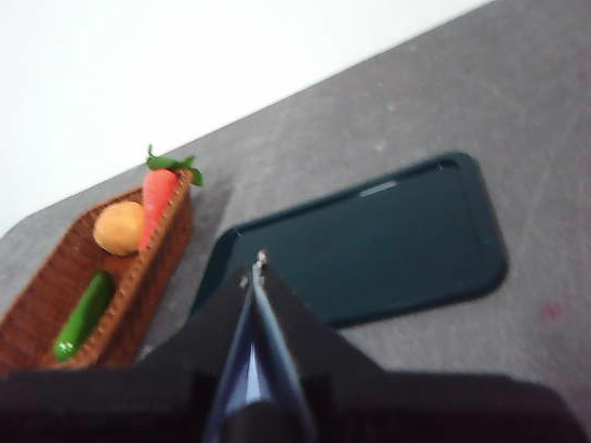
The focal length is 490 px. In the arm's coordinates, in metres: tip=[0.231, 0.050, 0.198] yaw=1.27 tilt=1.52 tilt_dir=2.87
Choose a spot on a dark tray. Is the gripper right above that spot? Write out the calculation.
Dark tray: pixel (363, 242)
Where the gripper would land: below the picture
Error right in the picture ~ 0.019 m
Error up in the picture ~ 0.254 m
Picture right, in the arm's axes = (cos(yaw), sin(yaw)) = (cos(1.27), sin(1.27)) = (0.296, 0.955)
Picture up, in the arm's axes = (-sin(yaw), cos(yaw)) = (-0.955, 0.296)
Move = error right * picture right + error up * picture up = 0.019 * (0.296, 0.955) + 0.254 * (-0.955, 0.296) = (-0.237, 0.093) m
Goal = tip + move = (0.231, 0.050) + (-0.237, 0.093) = (-0.006, 0.143) m
Length of the move = sqrt((-0.237)**2 + 0.093**2) = 0.255 m
Lined up (within 0.02 m)? 0.255 >= 0.02, so no
